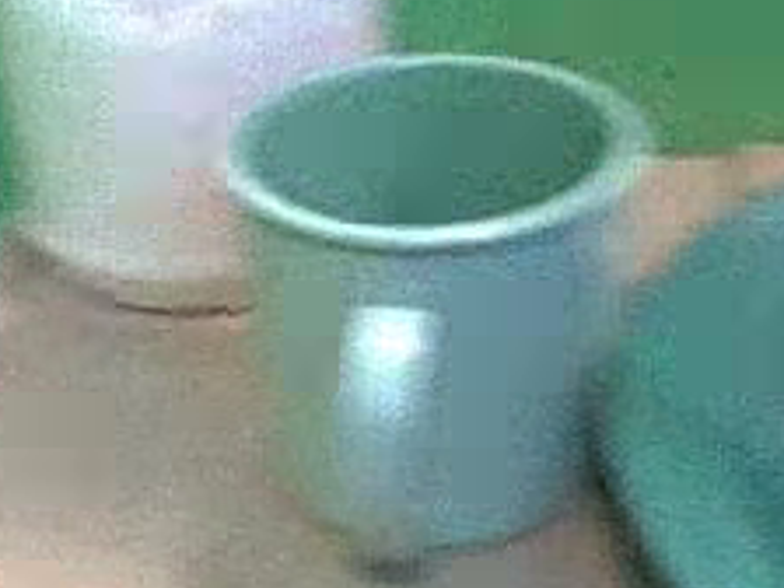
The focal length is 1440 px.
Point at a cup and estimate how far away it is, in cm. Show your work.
Position in the image: (425, 197)
Endpoints: (417, 58), (511, 532)
Size in the image = √((511 − 417)² + (532 − 58)²) = 483 px
Real size ≈ 10.5 cm
Depth = focal length × real size / size in the image = 1440 × 10.5 / 483 = 31.3 cm
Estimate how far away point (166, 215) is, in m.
0.359
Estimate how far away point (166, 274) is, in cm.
36.8
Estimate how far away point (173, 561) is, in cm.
29.8
